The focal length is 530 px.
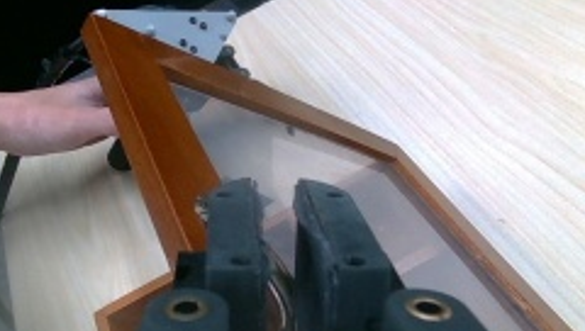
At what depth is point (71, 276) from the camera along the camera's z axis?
1.244 ft

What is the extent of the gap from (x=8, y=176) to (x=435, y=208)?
0.346 metres

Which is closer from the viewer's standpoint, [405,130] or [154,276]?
[154,276]

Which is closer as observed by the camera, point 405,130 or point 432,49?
point 405,130

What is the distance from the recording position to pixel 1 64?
715 mm

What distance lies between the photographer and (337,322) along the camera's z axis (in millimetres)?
79

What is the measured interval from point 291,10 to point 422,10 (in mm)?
123

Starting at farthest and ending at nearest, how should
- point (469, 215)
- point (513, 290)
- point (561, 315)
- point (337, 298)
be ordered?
point (469, 215), point (561, 315), point (513, 290), point (337, 298)

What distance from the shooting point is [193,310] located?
7.1 cm

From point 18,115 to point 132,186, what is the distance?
0.107m

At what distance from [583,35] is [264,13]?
0.897ft

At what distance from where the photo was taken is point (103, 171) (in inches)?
17.46

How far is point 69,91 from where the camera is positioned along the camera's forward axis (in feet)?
1.187

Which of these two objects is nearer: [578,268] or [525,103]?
[578,268]

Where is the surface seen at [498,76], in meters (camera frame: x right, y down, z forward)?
(0.151, -0.066, 0.418)

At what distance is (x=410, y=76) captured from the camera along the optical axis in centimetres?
44.0

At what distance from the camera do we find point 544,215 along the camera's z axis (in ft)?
1.117

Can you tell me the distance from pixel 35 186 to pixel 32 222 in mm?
42

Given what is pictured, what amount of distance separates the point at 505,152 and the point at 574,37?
120 millimetres

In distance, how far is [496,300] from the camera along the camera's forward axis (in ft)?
0.891

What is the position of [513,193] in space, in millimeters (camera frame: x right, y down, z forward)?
(138, 18, 354)

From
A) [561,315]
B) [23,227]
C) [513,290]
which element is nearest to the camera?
[513,290]

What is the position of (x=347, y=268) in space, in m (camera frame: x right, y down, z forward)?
(0.008, 0.015, 0.078)
